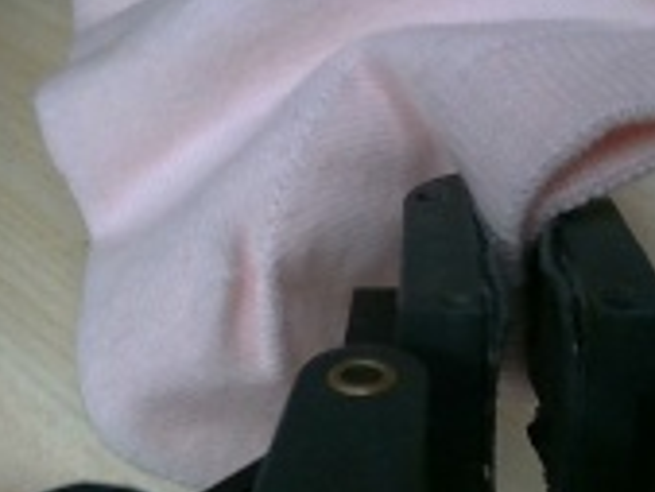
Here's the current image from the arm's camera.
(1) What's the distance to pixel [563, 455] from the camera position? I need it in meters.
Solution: 0.076 m
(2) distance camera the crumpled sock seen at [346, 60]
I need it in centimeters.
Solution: 9.6 cm
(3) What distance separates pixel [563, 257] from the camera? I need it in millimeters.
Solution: 81 mm
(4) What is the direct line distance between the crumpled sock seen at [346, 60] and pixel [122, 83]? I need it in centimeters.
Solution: 3.3 cm
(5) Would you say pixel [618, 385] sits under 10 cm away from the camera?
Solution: yes
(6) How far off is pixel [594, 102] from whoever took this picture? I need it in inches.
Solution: 3.3 in
